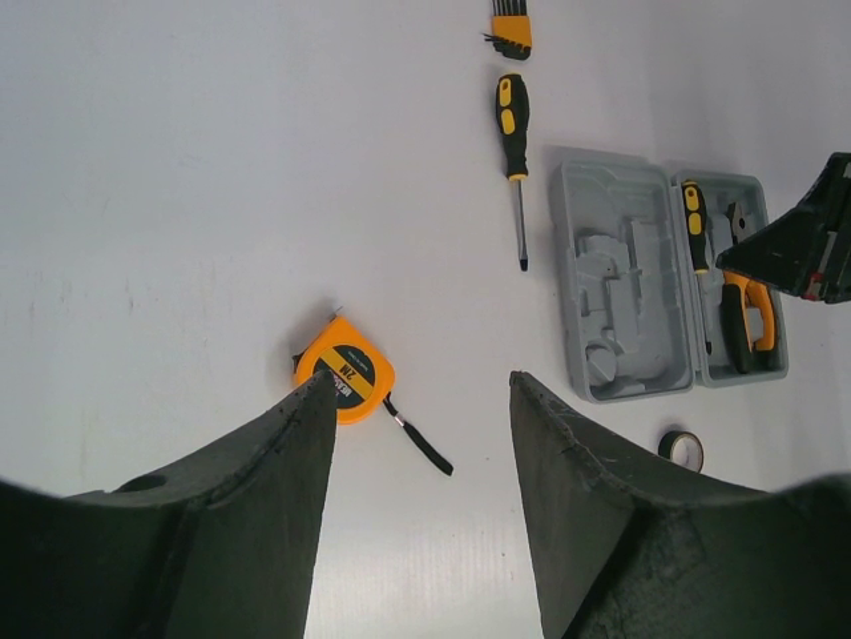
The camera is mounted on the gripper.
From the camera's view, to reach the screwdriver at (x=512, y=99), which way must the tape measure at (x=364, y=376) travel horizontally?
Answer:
right
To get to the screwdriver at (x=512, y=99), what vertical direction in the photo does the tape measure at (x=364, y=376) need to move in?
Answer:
up
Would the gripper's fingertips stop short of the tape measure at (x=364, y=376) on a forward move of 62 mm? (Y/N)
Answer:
Y
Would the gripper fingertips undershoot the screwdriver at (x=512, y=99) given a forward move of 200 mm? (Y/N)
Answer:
Y
